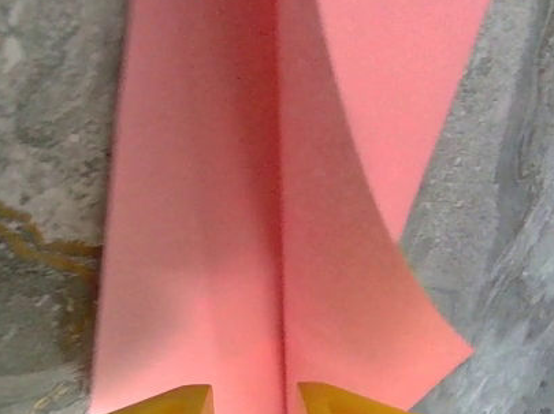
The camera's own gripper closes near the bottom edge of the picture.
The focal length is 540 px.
Tell me the gap between the fingertips and the paper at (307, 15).

7.1 centimetres

